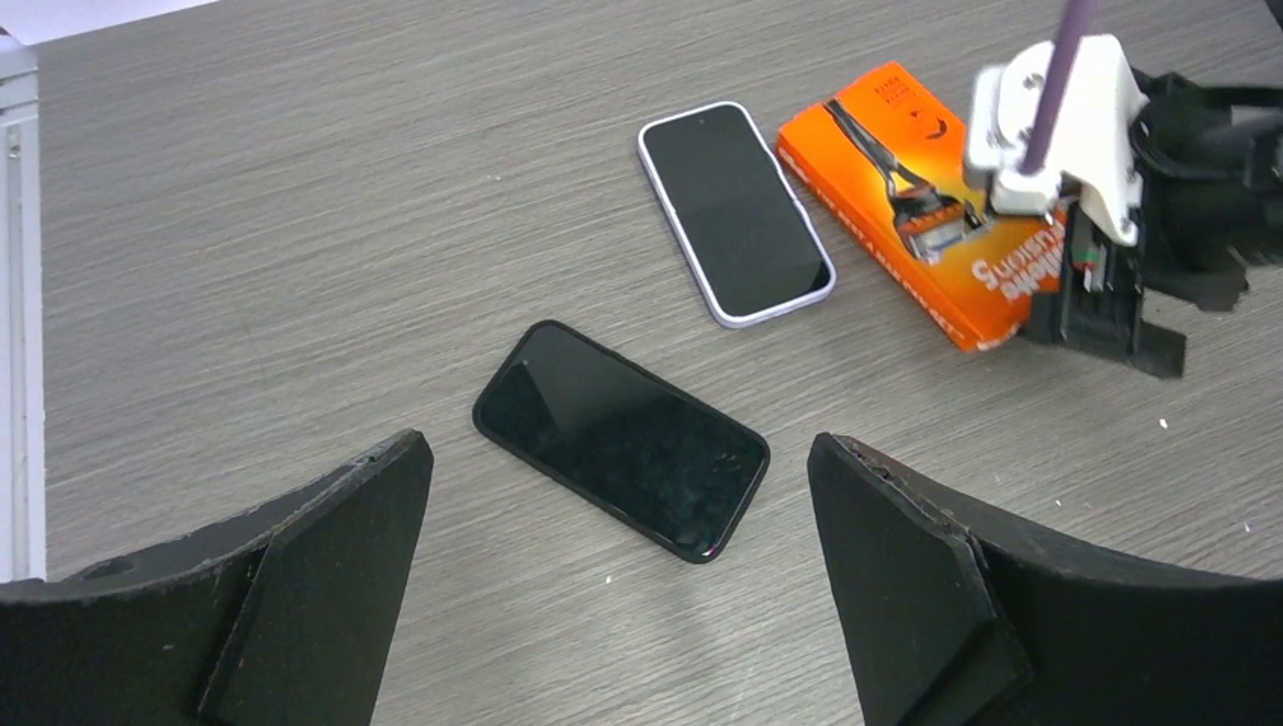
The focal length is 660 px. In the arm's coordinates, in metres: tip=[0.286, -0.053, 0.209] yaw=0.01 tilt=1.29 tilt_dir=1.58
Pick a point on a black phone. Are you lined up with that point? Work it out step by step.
Black phone: at (652, 454)
Going straight down, the gripper lands at: (641, 559)
Gap right in the image ≈ 0.007 m
Gap up in the image ≈ 0.052 m
Image right, in the arm's axes = (cos(yaw), sin(yaw)) = (cos(0.01), sin(0.01)) = (1.000, 0.010)
Image up, in the arm's axes = (-sin(yaw), cos(yaw)) = (-0.010, 1.000)
Move = gap right × image right + gap up × image up = 0.007 × (1.000, 0.010) + 0.052 × (-0.010, 1.000) = (0.006, 0.052) m
New position = tip + move = (0.286, -0.053) + (0.006, 0.052) = (0.292, -0.001) m
Length of the move = √(0.006² + 0.052²) = 0.052 m
Lined up (within 0.02 m)? 0.052 ≥ 0.02, so no
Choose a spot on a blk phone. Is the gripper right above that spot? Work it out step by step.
Blk phone: at (760, 260)
Going straight down, the gripper lands at: (641, 559)
Gap right in the image ≈ 0.071 m
Gap up in the image ≈ 0.167 m
Image right, in the arm's axes = (cos(yaw), sin(yaw)) = (cos(0.01), sin(0.01)) = (1.000, 0.010)
Image up, in the arm's axes = (-sin(yaw), cos(yaw)) = (-0.010, 1.000)
Move = gap right × image right + gap up × image up = 0.071 × (1.000, 0.010) + 0.167 × (-0.010, 1.000) = (0.069, 0.168) m
New position = tip + move = (0.286, -0.053) + (0.069, 0.168) = (0.355, 0.115) m
Length of the move = √(0.069² + 0.168²) = 0.182 m
Lined up (within 0.02 m)? 0.182 ≥ 0.02, so no
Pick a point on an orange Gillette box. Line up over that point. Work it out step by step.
Orange Gillette box: at (870, 147)
Going straight down, the gripper lands at: (641, 559)
Gap right in the image ≈ 0.143 m
Gap up in the image ≈ 0.240 m
Image right, in the arm's axes = (cos(yaw), sin(yaw)) = (cos(0.01), sin(0.01)) = (1.000, 0.010)
Image up, in the arm's axes = (-sin(yaw), cos(yaw)) = (-0.010, 1.000)
Move = gap right × image right + gap up × image up = 0.143 × (1.000, 0.010) + 0.240 × (-0.010, 1.000) = (0.141, 0.241) m
New position = tip + move = (0.286, -0.053) + (0.141, 0.241) = (0.427, 0.188) m
Length of the move = √(0.141² + 0.241²) = 0.279 m
Lined up already (within 0.02 m)? 0.279 ≥ 0.02, so no
